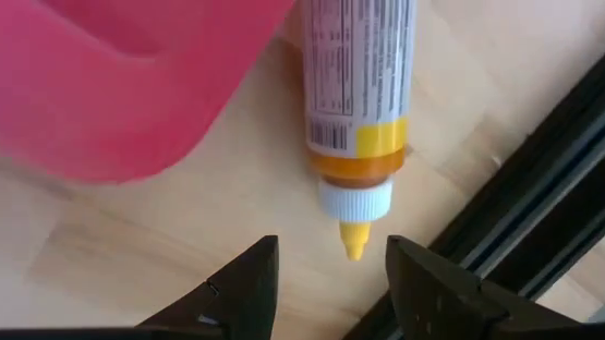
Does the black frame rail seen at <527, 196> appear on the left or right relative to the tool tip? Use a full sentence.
The black frame rail seen at <527, 196> lies to the gripper's right.
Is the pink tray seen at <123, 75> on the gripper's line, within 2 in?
no
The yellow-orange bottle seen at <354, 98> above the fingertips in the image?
Yes.
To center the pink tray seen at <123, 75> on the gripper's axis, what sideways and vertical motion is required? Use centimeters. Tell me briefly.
Move 6.8 cm to the left and 5.2 cm up.
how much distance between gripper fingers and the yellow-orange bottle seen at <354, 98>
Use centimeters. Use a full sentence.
The Euclidean distance from the gripper fingertips to the yellow-orange bottle seen at <354, 98> is 5.0 cm.
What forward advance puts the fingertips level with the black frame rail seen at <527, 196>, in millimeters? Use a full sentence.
The forward offset of the black frame rail seen at <527, 196> from the gripper's fingertips along the gripper's pointing direction is 59 mm.
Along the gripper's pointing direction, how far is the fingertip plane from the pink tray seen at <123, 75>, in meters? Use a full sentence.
Projected onto the approach axis, the distance from the fingertips to the pink tray seen at <123, 75> comes to 0.021 m.
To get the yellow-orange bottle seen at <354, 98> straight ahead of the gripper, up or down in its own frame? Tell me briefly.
You'd move up.
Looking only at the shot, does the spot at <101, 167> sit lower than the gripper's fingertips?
No.
